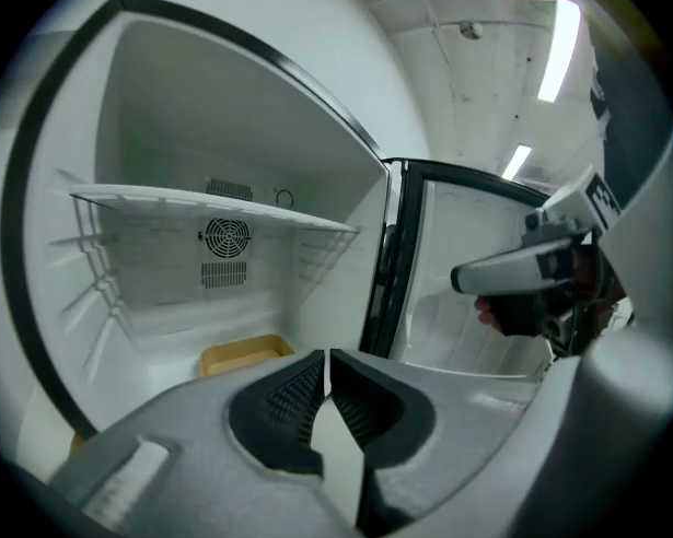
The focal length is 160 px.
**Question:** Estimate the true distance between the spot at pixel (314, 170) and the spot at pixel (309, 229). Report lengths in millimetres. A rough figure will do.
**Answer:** 133 mm.

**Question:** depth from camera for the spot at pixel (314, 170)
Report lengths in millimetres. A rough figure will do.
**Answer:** 290 mm.

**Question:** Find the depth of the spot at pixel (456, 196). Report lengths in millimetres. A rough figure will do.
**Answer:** 234 mm.

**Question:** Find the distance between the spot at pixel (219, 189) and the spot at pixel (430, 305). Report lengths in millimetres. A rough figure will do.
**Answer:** 432 mm.

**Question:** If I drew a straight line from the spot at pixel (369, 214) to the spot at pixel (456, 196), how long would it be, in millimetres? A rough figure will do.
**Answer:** 159 mm.

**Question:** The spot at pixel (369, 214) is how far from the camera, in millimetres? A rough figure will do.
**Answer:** 296 mm.

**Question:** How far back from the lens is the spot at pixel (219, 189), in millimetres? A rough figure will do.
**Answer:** 239 mm.

